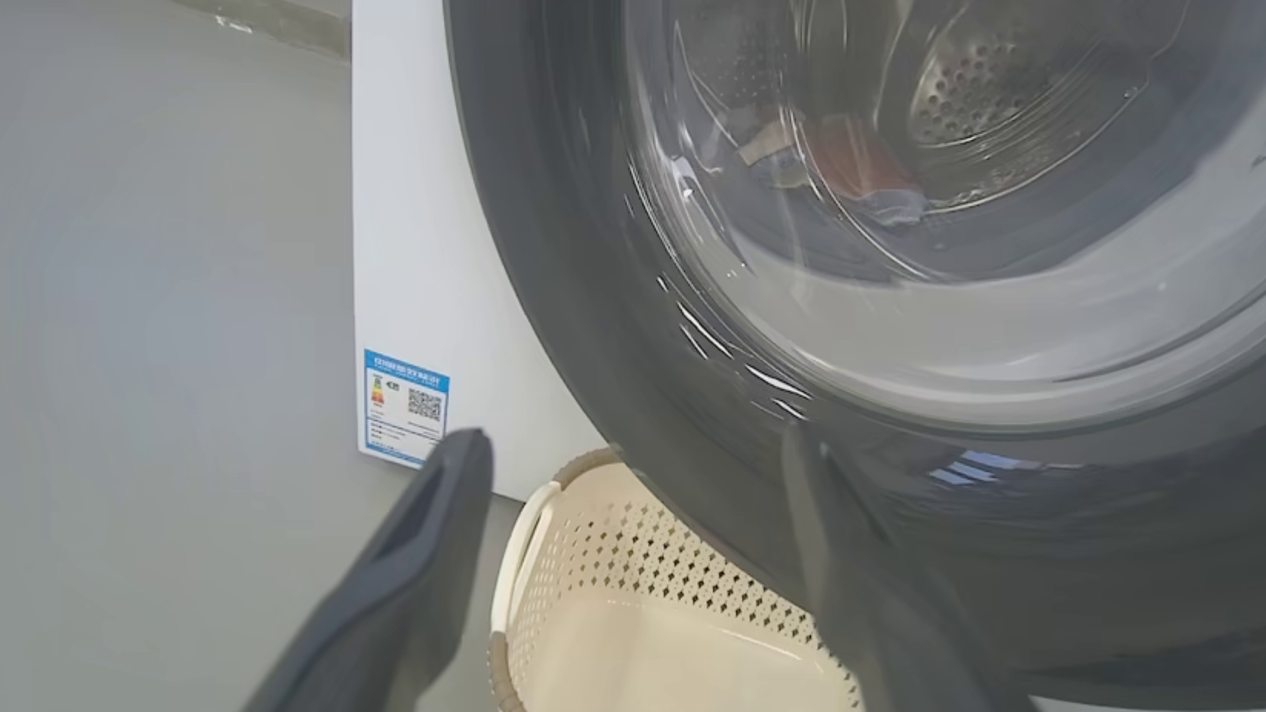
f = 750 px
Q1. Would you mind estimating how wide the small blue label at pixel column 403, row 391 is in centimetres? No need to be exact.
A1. 7 cm

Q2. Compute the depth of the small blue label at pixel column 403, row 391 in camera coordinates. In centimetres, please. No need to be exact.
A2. 55 cm

